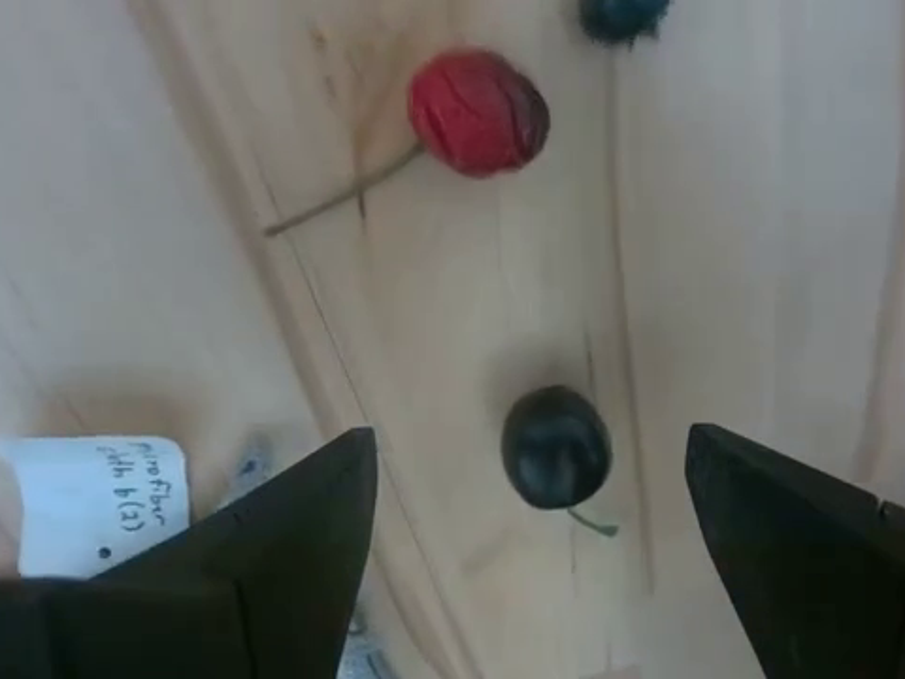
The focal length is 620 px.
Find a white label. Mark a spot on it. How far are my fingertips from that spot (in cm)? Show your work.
Where the fingertips would meet: at (534, 446), depth ~ 10.9 cm
White label: at (102, 481), depth ~ 13.3 cm
Forward = object depth - fingertip depth = 13.3 - 10.9 = 2.4 cm
Right of the fingertips ~ -9.2 cm
Down from the fingertips ~ 1.2 cm
Straight-line distance = sqrt(forward**2 + right**2 + down**2) = sqrt(2.4**2 + (-9.2)**2 + 1.2**2) = 9.6 cm
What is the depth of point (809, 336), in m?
0.143
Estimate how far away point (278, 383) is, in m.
0.131
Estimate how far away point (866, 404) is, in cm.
15.5
